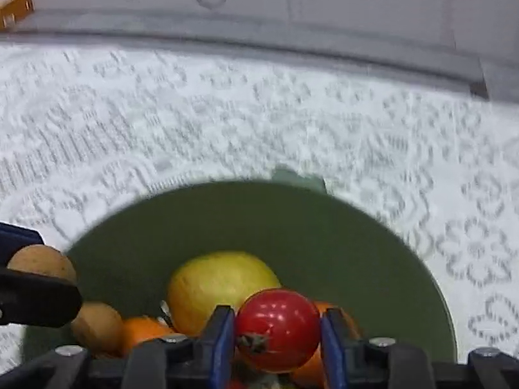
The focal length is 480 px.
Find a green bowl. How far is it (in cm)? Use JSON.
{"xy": [324, 249], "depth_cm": 27.1}
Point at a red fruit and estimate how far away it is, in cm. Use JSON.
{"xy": [278, 322], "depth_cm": 13.7}
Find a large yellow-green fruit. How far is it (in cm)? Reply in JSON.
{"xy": [209, 281], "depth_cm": 25.0}
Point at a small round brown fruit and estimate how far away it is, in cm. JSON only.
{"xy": [95, 325], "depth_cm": 22.3}
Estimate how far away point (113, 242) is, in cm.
25.4
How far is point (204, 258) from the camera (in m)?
0.27
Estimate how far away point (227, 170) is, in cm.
40.9
